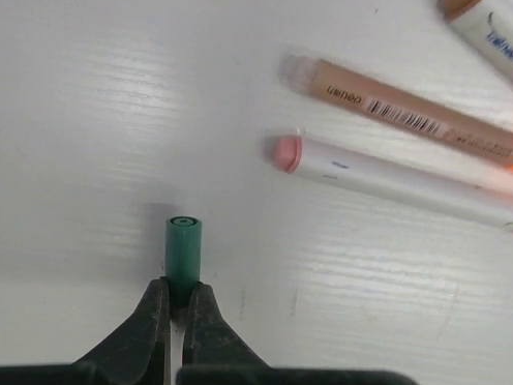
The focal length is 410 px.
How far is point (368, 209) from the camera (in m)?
0.148
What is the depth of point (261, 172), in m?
0.143
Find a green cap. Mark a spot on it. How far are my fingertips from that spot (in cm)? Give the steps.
Where the fingertips would meet: at (183, 289), depth ≈ 14.9 cm
Green cap: at (181, 248), depth ≈ 13.6 cm
Ahead = object depth - fingertip depth = 13.6 - 14.9 = -1.3 cm
Right of the fingertips ≈ 0.0 cm
Down from the fingertips ≈ -1.5 cm
Straight-line distance = √(ahead² + right² + down²) = √((-1.3)² + 0.0² + (-1.5)²) = 2.0 cm
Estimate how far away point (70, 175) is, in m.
0.144
